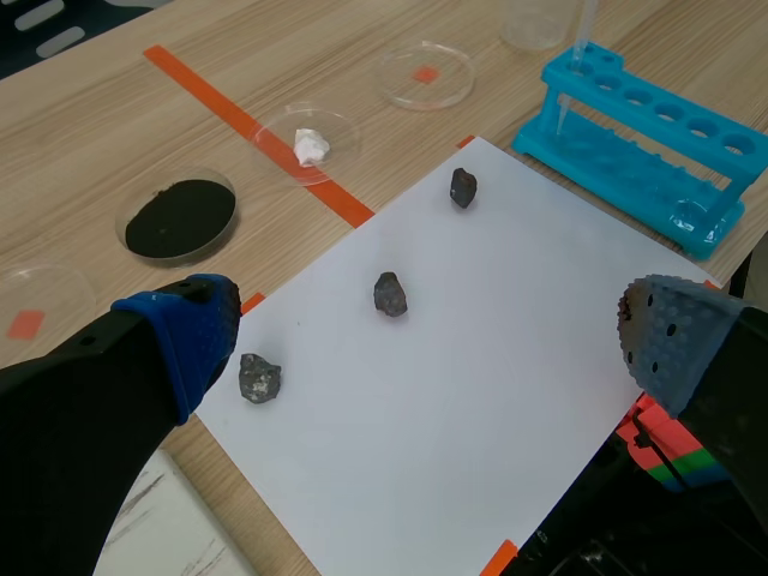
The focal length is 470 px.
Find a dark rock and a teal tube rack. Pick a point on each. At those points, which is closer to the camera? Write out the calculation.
Dark rock: pixel (259, 377), depth ≈ 26.9 cm
Teal tube rack: pixel (684, 207), depth ≈ 32.8 cm
Depths: 26.9 < 32.8
Answer: dark rock
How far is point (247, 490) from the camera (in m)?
0.253
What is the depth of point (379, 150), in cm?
38.9
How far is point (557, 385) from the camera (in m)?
0.279
